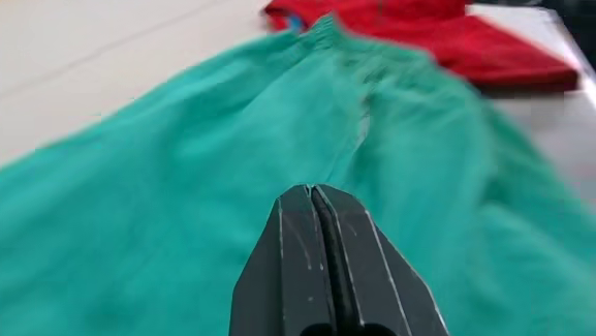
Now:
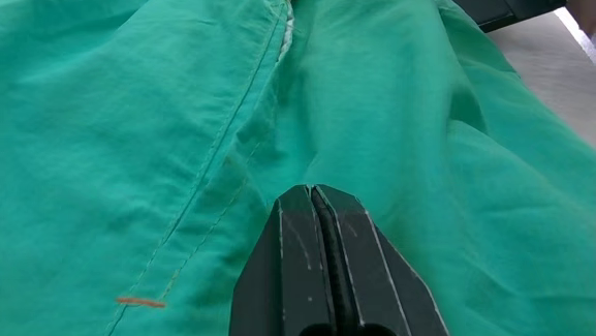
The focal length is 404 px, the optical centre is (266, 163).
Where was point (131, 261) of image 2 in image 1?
hidden
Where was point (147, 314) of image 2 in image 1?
hidden
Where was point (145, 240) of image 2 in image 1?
hidden
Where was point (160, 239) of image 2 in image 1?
hidden
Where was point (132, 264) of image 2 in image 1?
hidden
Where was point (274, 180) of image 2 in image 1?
hidden
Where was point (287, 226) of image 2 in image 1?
on the gripper
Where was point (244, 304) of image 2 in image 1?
on the gripper
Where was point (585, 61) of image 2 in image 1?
out of view
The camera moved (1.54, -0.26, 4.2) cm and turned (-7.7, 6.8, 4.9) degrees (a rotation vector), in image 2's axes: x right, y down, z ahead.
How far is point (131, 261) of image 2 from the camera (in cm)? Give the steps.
Same point in image 1: hidden, so can't triangulate
Estimated depth ≈ 8.4 cm
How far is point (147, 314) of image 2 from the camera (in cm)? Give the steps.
Same point in image 1: hidden, so can't triangulate
Estimated depth ≈ 7.7 cm
